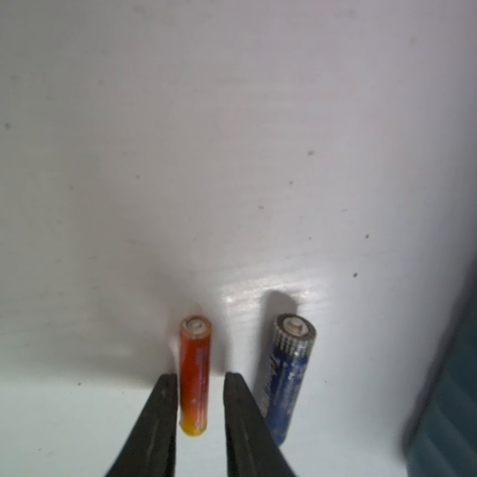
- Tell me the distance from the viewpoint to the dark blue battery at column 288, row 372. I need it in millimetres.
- 87 millimetres
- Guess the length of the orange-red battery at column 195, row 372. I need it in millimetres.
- 44 millimetres
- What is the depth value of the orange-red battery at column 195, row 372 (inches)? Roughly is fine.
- 3 inches
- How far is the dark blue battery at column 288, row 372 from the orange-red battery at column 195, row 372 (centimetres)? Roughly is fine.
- 3 centimetres
